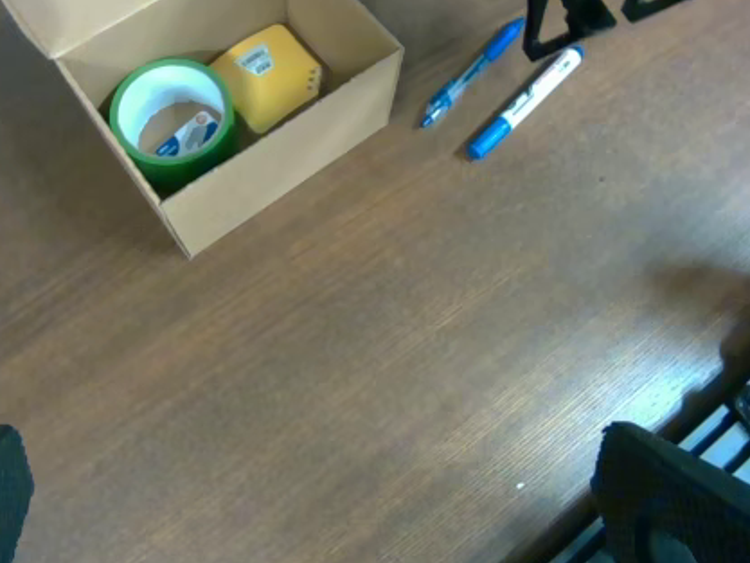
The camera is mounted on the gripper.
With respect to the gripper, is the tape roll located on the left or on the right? left
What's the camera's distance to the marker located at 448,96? 0.476m
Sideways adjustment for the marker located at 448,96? right: 0.106m
